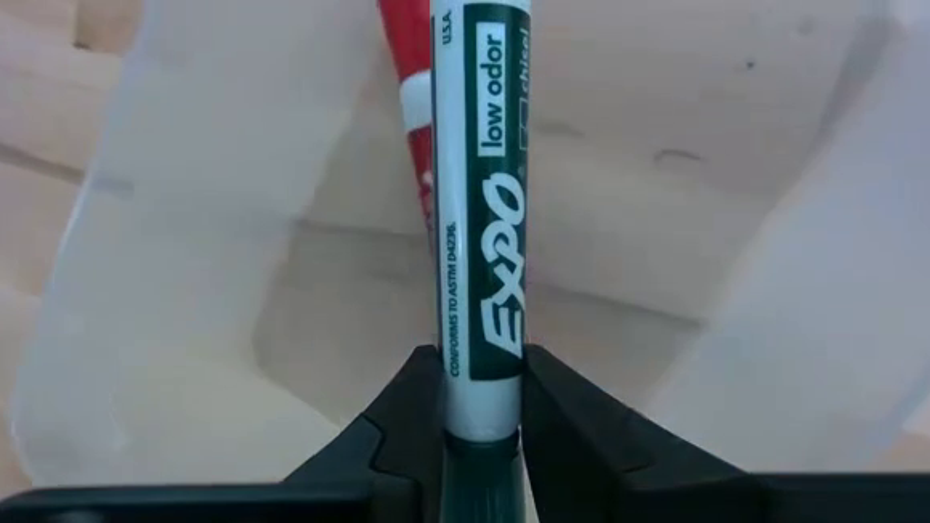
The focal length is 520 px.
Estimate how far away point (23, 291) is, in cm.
19.0
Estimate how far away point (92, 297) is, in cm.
18.2
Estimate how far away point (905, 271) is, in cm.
12.0
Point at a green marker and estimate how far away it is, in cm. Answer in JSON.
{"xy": [480, 29], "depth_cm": 8.2}
